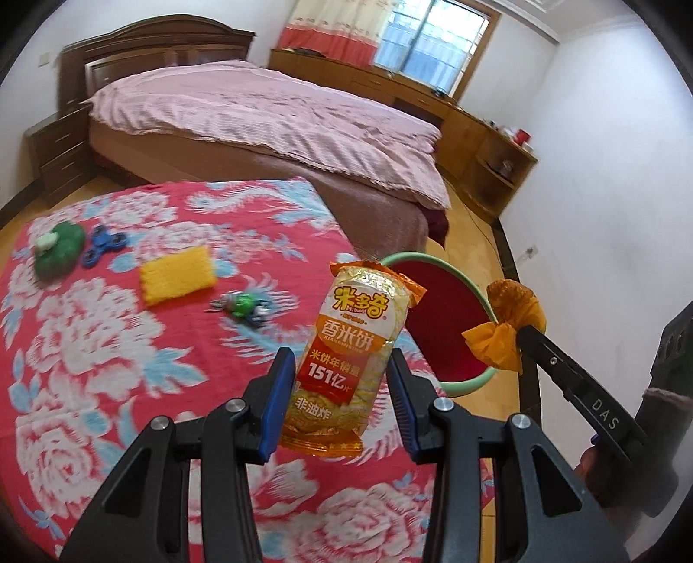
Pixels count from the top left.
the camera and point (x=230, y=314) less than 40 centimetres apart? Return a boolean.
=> true
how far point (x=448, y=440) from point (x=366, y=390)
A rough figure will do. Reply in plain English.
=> Estimated: 5 centimetres.
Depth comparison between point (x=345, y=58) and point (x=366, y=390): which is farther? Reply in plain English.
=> The more distant is point (x=345, y=58).
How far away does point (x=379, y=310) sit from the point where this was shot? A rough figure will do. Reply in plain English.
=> Around 11 centimetres.
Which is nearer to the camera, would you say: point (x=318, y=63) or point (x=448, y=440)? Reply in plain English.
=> Point (x=448, y=440) is closer to the camera.
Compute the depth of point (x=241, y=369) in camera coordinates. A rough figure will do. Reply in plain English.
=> Maybe 21 centimetres.
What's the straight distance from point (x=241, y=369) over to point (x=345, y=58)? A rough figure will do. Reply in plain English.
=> Straight line: 341 centimetres.
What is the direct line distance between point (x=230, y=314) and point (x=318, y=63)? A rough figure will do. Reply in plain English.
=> Around 331 centimetres, point to point.
